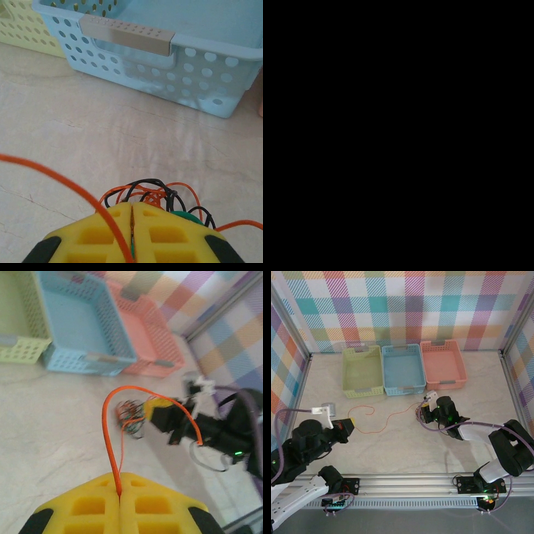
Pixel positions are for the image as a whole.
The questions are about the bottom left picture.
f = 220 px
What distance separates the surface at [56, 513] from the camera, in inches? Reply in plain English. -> The surface at [56, 513] is at a depth of 2.4 inches.
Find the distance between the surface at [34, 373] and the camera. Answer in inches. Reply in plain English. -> The photo places the surface at [34, 373] at a depth of 16.7 inches.
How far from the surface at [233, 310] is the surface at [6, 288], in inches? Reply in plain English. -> Taking depth into account, the surface at [6, 288] and the surface at [233, 310] are 32.5 inches apart.
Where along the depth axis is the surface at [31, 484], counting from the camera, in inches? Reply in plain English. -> The z-distance from the camera to the surface at [31, 484] is 12.8 inches.
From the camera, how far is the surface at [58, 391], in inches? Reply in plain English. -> The surface at [58, 391] lies at roughly 17.3 inches from the camera.
